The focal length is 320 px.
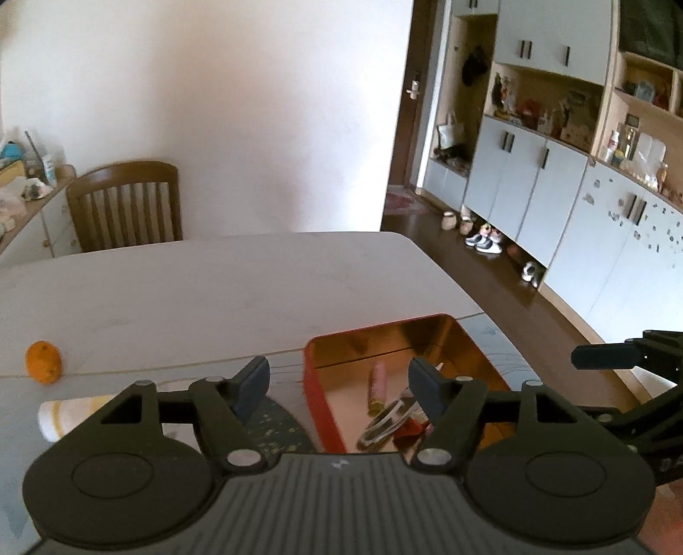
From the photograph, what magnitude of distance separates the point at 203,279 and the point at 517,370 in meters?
0.48

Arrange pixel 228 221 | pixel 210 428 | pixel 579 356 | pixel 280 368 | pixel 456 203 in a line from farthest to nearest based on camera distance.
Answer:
pixel 456 203
pixel 228 221
pixel 280 368
pixel 579 356
pixel 210 428

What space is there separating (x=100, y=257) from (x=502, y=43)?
2.64m

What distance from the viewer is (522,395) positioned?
0.269 ft

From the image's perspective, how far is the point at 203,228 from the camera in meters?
1.19

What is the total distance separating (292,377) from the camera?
0.35 metres

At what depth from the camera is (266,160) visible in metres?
1.13

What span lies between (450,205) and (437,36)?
5.330 ft

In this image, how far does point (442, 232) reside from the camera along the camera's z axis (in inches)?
97.33

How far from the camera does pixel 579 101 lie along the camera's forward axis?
1535 mm

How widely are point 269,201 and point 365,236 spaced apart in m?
0.71

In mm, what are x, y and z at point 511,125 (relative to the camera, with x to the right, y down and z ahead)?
(1200, -1083, 1892)

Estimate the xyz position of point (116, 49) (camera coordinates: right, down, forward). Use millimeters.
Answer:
(-751, -774, 679)

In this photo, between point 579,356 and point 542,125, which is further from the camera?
point 542,125

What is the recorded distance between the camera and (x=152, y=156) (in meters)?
0.96

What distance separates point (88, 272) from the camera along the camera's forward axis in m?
0.45

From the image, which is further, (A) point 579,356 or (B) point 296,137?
(B) point 296,137

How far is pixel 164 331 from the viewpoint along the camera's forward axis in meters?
0.38

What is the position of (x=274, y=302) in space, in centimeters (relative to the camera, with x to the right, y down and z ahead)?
(-9.5, 3.5, 45.2)

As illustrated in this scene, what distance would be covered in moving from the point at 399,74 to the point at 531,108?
1586 millimetres

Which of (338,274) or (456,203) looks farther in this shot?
(456,203)

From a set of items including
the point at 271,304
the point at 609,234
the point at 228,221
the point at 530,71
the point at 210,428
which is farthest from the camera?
the point at 530,71

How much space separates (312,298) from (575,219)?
1841 mm
